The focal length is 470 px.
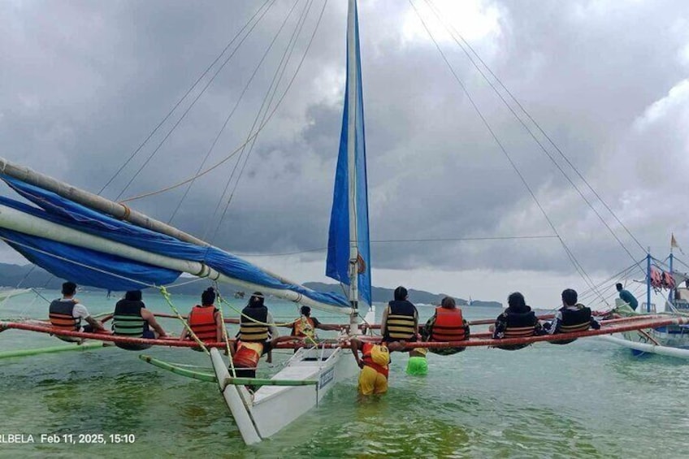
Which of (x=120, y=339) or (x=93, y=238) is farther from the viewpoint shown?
(x=120, y=339)

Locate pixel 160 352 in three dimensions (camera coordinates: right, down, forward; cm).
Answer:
(-712, 475, 1805)

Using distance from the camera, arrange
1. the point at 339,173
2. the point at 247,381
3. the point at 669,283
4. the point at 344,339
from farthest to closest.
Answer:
1. the point at 669,283
2. the point at 339,173
3. the point at 344,339
4. the point at 247,381

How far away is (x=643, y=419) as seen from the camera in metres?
9.95

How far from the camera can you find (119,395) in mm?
9930

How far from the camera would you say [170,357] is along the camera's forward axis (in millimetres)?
16688

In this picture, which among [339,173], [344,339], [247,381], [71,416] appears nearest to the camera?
[247,381]

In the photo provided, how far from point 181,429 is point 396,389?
5.81m

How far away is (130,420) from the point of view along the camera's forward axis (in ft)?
26.2

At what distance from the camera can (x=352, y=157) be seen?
12.6 m

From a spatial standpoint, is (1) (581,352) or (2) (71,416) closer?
(2) (71,416)

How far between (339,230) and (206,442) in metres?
6.99

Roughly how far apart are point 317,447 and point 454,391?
20.5 ft

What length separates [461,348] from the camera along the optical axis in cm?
972

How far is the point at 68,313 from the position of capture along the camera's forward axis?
1002 centimetres

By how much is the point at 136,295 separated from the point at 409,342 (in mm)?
5832

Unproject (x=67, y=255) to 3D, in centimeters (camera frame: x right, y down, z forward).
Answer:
(-371, 35, 626)

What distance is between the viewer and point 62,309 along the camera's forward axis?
9.99 metres

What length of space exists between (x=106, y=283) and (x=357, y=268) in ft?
20.7

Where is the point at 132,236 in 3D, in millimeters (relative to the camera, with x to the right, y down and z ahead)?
(-3047, 105, 6691)

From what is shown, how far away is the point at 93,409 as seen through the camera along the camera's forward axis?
28.3 feet

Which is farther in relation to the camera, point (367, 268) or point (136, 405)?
point (367, 268)

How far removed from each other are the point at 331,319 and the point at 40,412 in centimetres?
4443
